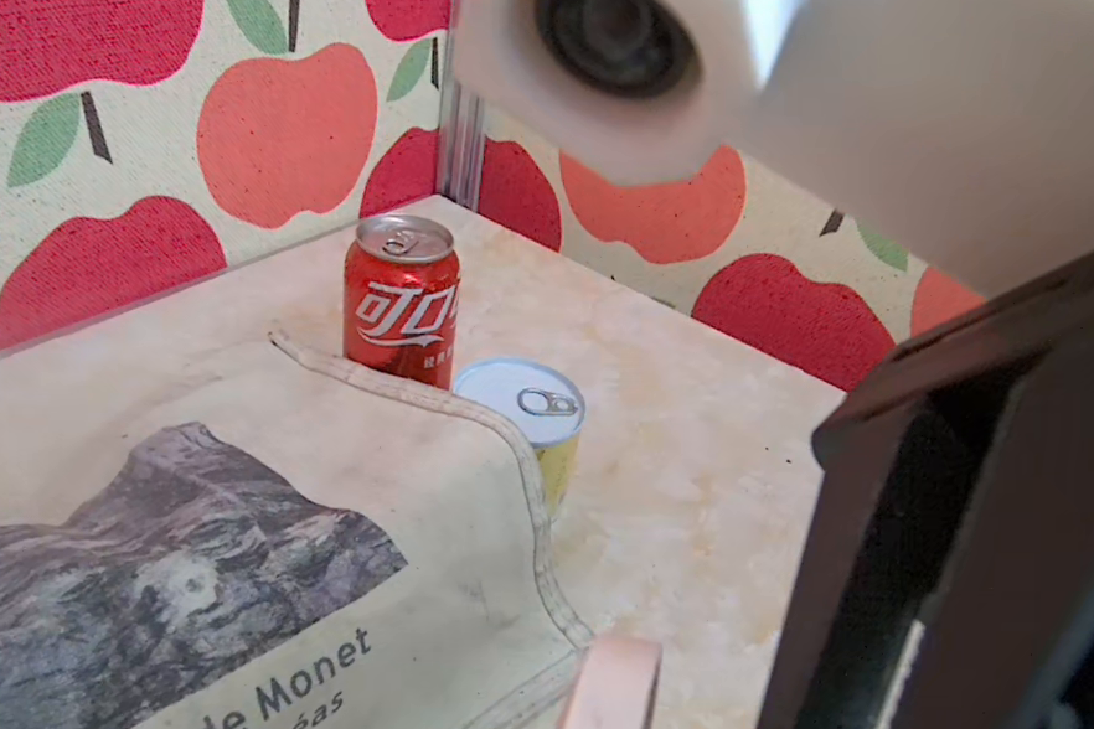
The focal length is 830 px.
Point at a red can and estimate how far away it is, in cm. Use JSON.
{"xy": [404, 253], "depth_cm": 44.8}
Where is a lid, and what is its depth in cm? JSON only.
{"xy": [520, 387], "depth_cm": 46.5}
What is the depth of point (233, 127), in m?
0.639
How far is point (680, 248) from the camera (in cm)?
75.6
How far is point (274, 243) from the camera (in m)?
0.716
